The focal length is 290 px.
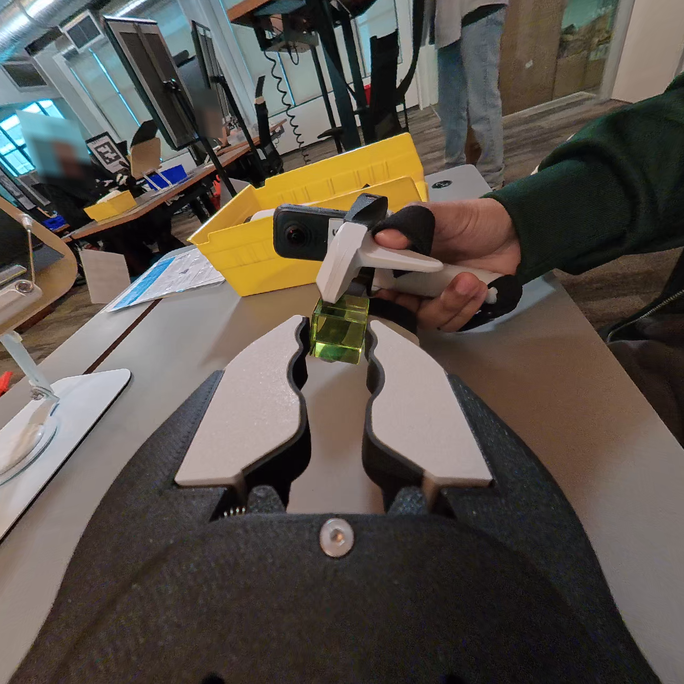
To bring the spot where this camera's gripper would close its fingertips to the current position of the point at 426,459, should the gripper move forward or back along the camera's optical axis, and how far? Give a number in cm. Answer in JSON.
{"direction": "back", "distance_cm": 7.7}

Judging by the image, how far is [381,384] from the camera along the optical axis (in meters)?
0.090

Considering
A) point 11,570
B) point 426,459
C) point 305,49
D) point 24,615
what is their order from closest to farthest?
1. point 426,459
2. point 24,615
3. point 11,570
4. point 305,49

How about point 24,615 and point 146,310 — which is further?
point 146,310

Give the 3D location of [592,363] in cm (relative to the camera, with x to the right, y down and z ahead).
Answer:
(17.1, 1.4, 19.5)

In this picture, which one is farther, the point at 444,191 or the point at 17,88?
the point at 17,88

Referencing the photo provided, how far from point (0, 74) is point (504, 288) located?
8.619 m

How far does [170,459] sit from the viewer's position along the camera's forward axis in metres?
0.067

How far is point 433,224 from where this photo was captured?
0.167 m

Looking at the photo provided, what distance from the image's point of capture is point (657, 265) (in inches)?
44.28

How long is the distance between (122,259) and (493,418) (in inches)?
109.82

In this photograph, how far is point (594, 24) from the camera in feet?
9.048

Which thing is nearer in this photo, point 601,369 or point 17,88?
point 601,369

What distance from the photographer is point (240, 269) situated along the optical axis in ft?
1.272

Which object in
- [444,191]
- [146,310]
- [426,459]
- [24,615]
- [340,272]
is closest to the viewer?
[426,459]

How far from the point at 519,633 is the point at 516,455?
3.5 cm

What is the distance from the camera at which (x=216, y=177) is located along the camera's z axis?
3850mm

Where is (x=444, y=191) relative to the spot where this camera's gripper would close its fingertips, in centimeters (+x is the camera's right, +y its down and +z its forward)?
(17.4, -24.2, 33.7)

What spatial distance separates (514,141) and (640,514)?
355.3cm

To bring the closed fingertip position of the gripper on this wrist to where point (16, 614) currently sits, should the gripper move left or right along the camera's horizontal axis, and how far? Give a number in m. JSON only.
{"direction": "left", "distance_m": 0.217}

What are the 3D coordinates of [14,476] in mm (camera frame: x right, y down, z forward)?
(-330, 135, 289)

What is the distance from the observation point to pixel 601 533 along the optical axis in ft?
0.443

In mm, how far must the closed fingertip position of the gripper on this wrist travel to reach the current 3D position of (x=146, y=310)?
511

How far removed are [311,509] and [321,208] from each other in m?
0.232

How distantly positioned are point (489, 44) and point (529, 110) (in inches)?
108.03

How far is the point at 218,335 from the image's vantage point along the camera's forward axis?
374mm

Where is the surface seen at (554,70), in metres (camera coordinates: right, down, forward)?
(2.281, -2.908, 3.076)
